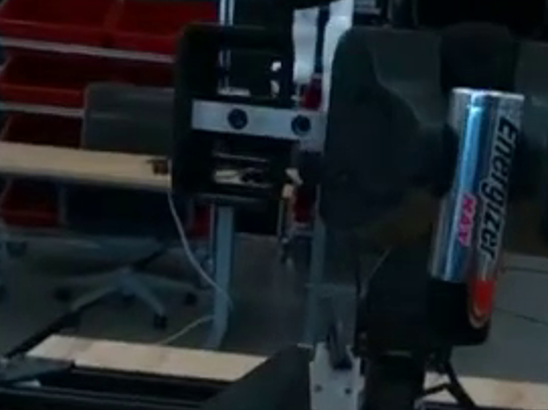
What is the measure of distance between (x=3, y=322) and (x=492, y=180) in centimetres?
317.7

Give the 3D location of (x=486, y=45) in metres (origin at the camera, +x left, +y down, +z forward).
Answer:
(-0.063, -0.047, 0.191)

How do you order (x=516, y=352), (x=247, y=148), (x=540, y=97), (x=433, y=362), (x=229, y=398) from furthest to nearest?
(x=516, y=352) → (x=433, y=362) → (x=247, y=148) → (x=540, y=97) → (x=229, y=398)

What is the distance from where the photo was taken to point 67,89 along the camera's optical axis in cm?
351.3

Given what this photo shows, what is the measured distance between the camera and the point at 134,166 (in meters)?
2.97

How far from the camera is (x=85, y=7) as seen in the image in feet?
11.89

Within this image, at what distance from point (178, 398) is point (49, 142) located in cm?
311.1

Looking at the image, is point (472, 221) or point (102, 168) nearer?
point (472, 221)

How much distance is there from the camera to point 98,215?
3.37 metres

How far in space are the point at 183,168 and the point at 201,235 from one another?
10.007ft

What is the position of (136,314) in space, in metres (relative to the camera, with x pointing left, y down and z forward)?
(0.642, 0.525, 3.204)

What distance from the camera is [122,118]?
330.8 centimetres

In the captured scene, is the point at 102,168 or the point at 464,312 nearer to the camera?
the point at 464,312

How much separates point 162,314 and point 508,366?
5.152ft

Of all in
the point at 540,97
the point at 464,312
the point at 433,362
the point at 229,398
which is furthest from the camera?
the point at 433,362

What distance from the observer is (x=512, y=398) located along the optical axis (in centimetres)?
66.5

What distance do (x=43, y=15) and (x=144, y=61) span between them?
593 mm

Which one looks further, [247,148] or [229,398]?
[247,148]

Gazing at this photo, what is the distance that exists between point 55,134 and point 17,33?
543mm

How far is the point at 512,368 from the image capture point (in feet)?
8.70

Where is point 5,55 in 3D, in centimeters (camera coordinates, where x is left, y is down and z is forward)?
(134.9, -75.2, 363.0)

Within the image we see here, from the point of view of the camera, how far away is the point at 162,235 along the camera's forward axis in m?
3.32

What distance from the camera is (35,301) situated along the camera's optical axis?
3291mm
